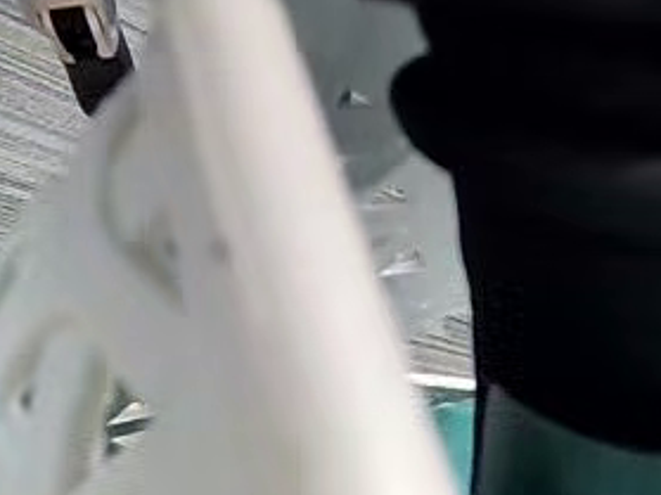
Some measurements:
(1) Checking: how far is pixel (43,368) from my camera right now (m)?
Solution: 0.066 m
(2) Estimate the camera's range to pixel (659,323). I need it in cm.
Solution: 6.5 cm
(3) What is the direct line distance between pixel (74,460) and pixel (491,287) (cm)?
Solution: 4.2 cm
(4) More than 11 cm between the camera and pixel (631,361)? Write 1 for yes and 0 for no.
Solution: 0
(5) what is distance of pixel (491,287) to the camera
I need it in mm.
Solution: 71 mm
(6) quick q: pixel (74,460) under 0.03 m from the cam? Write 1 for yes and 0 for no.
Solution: 0
